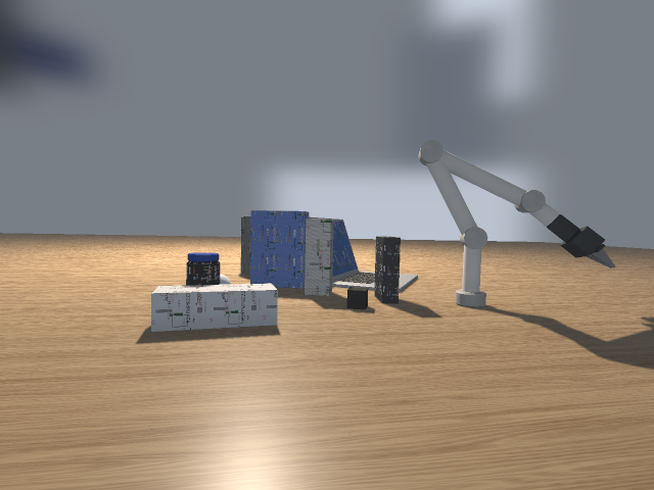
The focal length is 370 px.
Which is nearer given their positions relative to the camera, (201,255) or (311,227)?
(201,255)

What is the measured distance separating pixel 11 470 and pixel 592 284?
1594 mm

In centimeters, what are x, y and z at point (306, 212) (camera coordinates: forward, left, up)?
(111.1, 6.3, 9.6)

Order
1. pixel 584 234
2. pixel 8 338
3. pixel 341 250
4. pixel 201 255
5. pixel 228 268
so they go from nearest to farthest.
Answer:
pixel 8 338, pixel 201 255, pixel 584 234, pixel 341 250, pixel 228 268

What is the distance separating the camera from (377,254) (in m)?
0.98

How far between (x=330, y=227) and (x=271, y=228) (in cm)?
21.7

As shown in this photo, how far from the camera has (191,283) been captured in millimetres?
755

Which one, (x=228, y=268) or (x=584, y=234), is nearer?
(x=584, y=234)

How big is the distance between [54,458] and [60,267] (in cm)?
142.8

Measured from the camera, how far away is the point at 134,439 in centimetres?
32.3

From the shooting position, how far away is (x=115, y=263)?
163.7 centimetres

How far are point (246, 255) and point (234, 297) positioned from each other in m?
0.73

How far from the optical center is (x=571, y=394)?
0.43 metres

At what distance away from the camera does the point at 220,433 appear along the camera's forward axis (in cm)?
33.5

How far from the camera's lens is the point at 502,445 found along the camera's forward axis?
32.6cm

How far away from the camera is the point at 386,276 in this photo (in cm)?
91.6

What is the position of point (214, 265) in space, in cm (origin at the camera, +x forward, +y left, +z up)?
(76.5, 23.2, -4.3)
